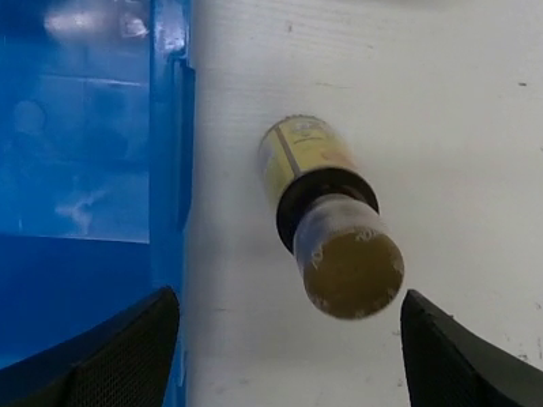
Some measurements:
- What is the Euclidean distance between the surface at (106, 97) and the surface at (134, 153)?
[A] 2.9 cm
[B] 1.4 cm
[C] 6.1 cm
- A
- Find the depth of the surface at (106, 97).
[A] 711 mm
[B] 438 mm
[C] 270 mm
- C
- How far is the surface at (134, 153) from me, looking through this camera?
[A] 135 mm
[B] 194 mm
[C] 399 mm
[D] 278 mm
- D
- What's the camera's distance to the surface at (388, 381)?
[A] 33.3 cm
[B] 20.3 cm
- A
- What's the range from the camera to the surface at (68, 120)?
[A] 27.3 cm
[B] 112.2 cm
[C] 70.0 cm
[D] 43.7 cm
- A
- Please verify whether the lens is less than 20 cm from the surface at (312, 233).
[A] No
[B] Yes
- B
